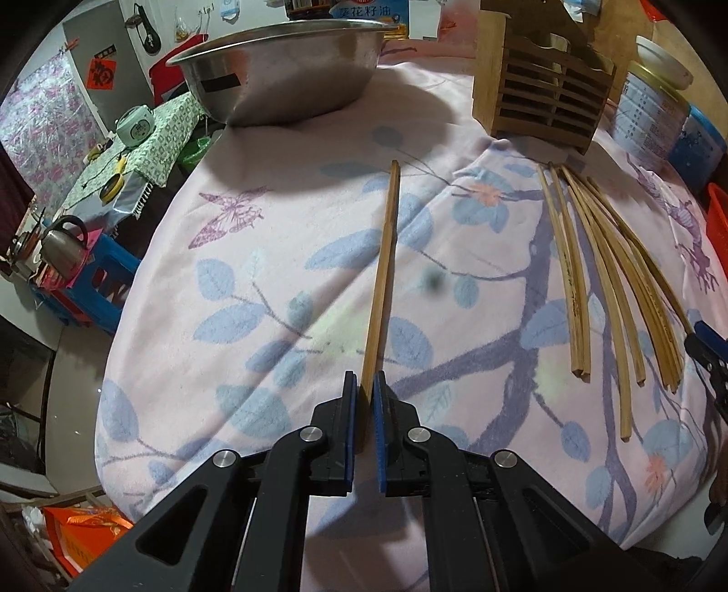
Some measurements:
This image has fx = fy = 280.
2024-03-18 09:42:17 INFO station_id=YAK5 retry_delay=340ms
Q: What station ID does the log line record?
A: The log line records the station ID as YAK5.
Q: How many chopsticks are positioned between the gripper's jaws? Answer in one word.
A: One
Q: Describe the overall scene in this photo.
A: A gripper with two dark jaws reaches over a table covered by a pale pink cloth with blue leaves and branches. A single chopstick lies between the jaws, with more chopsticks to the right and a metal bowl and a slatted wooden holder at the back. Behind the table is a cluttered room with a kettle on a blue stool.
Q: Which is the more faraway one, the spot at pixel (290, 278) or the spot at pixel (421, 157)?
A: the spot at pixel (421, 157)
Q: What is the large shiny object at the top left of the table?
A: A metal bowl
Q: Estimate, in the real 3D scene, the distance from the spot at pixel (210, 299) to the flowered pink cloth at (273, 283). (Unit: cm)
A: 4.3 cm
